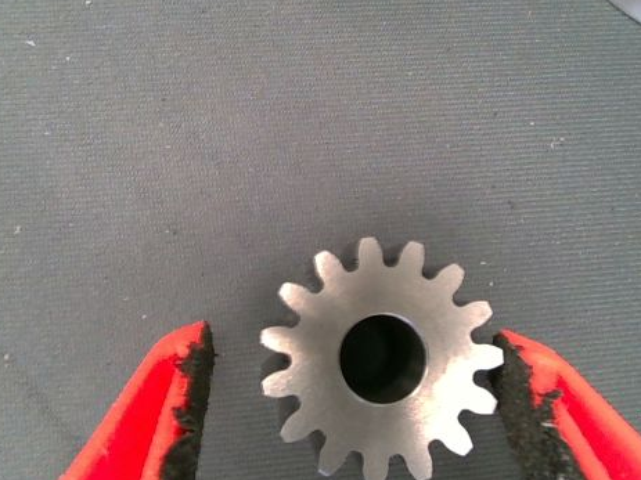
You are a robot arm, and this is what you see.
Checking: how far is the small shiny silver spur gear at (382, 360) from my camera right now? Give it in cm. About 9.5 centimeters.
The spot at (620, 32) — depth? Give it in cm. That's 13.1 centimeters.
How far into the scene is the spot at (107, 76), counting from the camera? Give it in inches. Roughly 4.6 inches from the viewpoint.
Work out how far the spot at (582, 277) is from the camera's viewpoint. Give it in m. Somewhere near 0.124 meters.
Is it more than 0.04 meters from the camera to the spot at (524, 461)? Yes
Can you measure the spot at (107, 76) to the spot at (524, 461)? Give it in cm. About 10.9 centimeters, straight-line.
